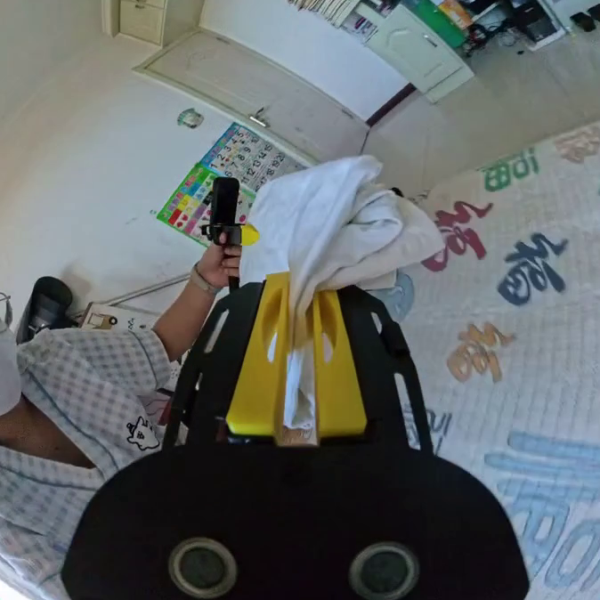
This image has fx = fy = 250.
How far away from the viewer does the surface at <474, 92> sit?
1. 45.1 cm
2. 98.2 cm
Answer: 2. 98.2 cm
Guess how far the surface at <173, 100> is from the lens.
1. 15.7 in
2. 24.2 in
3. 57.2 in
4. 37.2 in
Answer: 3. 57.2 in
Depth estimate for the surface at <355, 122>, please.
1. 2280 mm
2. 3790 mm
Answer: 1. 2280 mm
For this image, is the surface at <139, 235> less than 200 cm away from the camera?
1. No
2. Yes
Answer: 2. Yes
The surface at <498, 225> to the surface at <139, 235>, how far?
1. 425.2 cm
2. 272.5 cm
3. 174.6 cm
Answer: 3. 174.6 cm
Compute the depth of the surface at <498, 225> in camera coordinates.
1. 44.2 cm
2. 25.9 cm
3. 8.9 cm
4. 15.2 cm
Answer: 2. 25.9 cm
